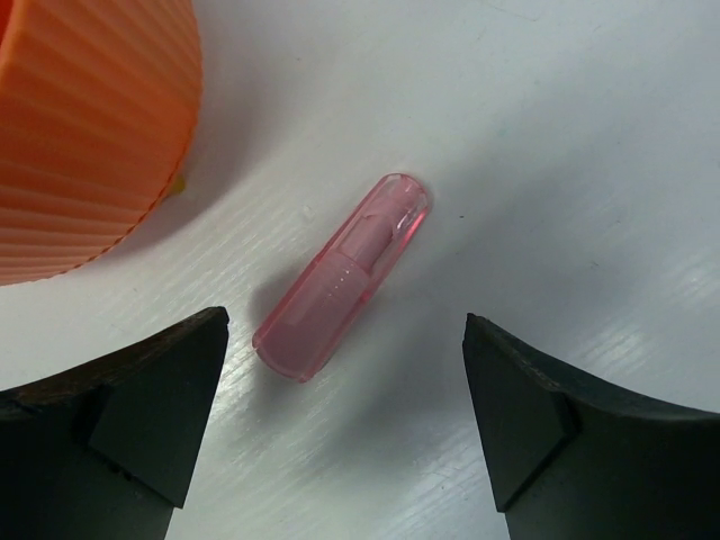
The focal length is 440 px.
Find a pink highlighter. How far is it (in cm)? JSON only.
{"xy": [344, 275], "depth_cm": 16.6}
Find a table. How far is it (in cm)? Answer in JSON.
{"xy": [585, 135], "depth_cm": 16.1}
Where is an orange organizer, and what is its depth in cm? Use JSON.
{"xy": [90, 124], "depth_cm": 10.2}
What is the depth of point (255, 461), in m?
0.172
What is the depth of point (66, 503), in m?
0.072
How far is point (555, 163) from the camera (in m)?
0.162
